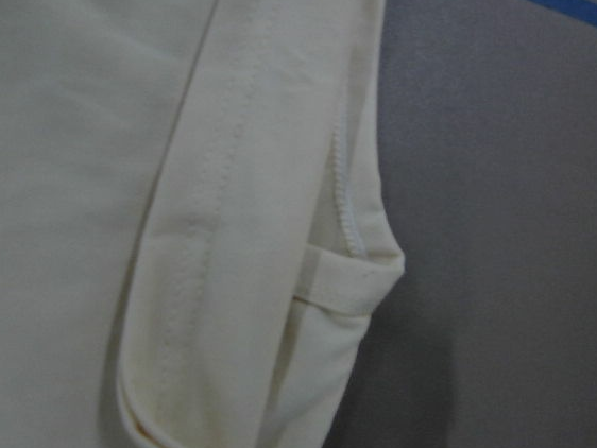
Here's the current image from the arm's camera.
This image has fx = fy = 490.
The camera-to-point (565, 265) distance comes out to 183 millimetres.
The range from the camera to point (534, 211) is 183 millimetres.
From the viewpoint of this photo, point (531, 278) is 180 millimetres away.
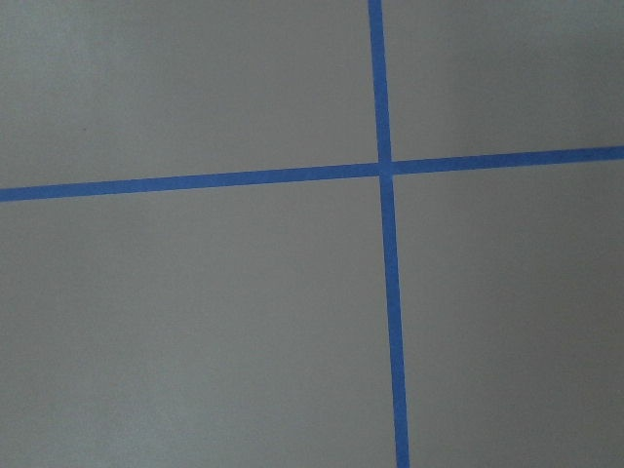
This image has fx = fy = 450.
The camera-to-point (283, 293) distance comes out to 343 millimetres.
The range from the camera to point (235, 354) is 347 millimetres.
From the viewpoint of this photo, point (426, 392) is 343 millimetres away.
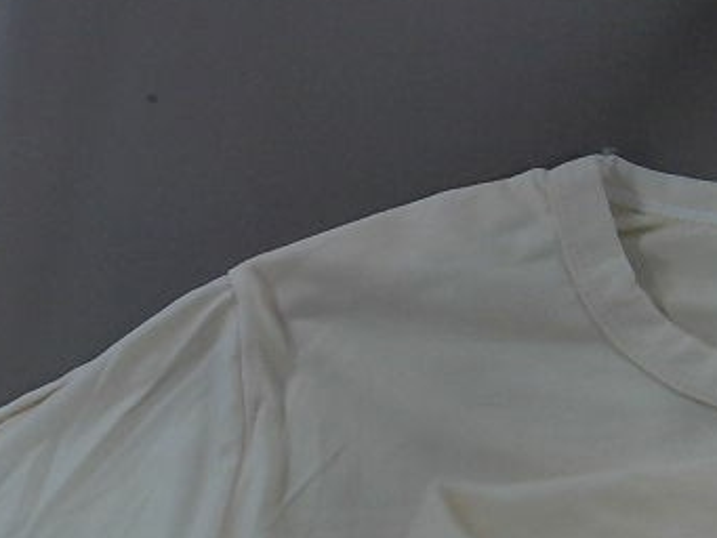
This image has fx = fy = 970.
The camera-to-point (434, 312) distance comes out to 343 millimetres.
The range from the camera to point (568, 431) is 320 millimetres.
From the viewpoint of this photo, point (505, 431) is 323 millimetres away.
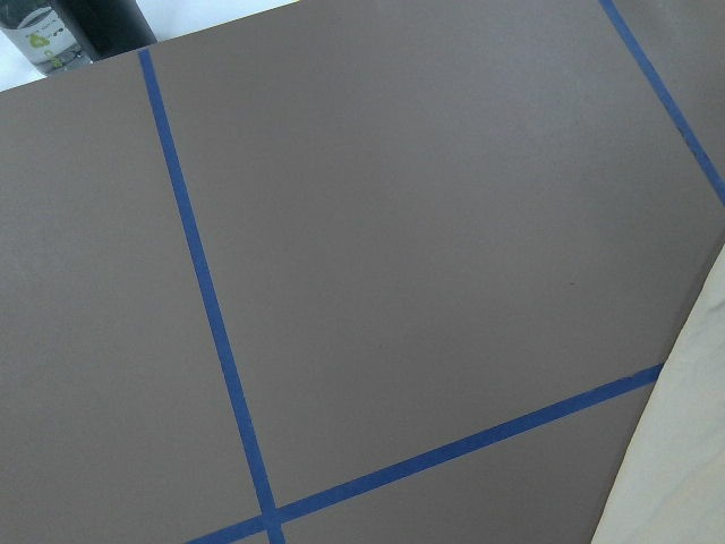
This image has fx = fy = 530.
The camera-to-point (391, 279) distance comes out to 396 millimetres.
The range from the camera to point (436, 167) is 423 millimetres.
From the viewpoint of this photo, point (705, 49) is 449 millimetres away.
